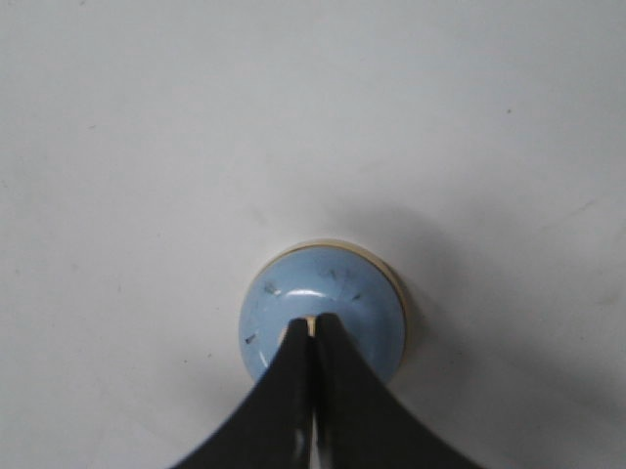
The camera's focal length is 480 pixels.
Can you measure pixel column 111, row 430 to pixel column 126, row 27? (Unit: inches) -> 6.7
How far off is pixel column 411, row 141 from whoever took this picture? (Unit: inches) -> 7.5
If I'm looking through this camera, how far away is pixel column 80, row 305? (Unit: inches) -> 8.2
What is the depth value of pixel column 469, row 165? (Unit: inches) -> 7.4
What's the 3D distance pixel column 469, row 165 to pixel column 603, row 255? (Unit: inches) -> 2.3
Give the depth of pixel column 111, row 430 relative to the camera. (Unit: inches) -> 8.1
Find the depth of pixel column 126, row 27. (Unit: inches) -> 8.1
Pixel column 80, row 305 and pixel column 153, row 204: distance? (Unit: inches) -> 2.1
